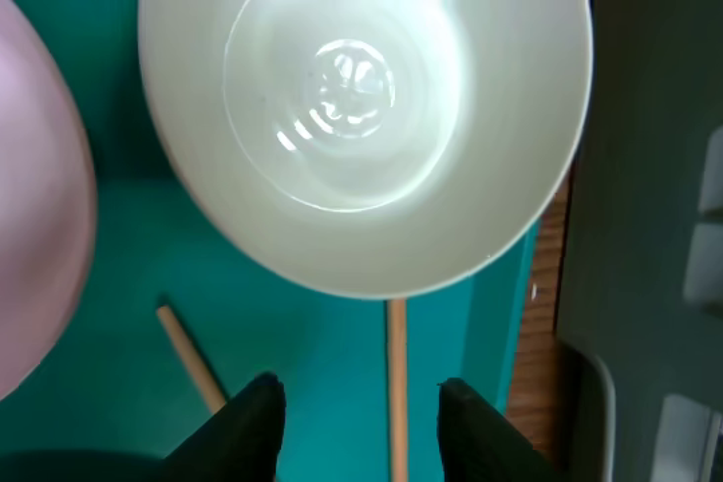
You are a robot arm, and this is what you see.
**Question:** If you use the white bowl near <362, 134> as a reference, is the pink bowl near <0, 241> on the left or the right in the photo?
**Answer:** Left.

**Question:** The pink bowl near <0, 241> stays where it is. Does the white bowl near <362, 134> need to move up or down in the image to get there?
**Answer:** Down.

